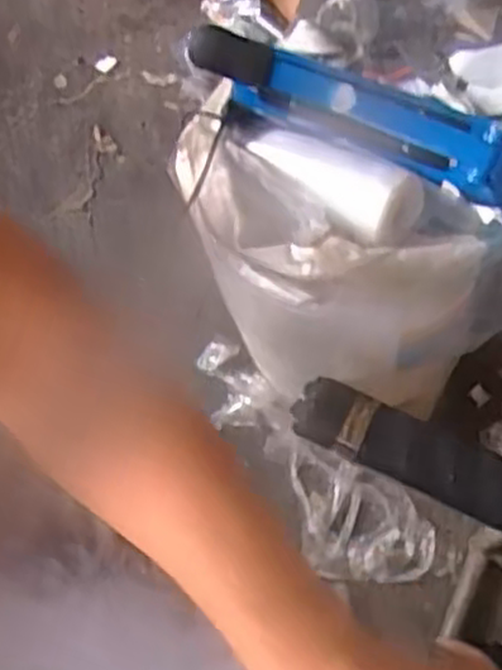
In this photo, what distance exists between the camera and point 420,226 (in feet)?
2.484

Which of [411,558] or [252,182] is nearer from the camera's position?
[252,182]

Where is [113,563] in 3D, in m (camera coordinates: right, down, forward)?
(-0.081, 0.133, 0.482)

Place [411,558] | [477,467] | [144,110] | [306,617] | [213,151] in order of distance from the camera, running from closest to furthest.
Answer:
1. [306,617]
2. [477,467]
3. [213,151]
4. [411,558]
5. [144,110]

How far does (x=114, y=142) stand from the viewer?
1.222 metres

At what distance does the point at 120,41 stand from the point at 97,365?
43.85 inches

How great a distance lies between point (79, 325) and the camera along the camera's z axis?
0.327 meters

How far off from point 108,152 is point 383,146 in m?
0.617

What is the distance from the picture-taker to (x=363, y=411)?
0.526m

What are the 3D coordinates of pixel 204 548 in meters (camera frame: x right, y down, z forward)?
(-0.021, 0.094, 0.367)

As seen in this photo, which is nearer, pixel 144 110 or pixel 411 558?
pixel 411 558

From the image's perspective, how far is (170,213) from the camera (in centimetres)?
121.2

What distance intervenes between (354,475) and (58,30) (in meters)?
0.859

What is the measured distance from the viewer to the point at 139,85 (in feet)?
4.167

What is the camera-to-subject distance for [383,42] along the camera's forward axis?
782 mm

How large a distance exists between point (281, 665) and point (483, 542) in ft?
2.177

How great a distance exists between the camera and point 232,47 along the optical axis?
0.672 m

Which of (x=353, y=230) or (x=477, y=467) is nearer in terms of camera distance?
(x=477, y=467)

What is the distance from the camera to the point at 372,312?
29.19 inches

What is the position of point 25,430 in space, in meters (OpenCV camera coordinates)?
(-0.102, 0.043, 0.366)

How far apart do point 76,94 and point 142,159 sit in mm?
162

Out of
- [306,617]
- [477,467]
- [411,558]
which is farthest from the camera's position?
[411,558]

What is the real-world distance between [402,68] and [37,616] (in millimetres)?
574
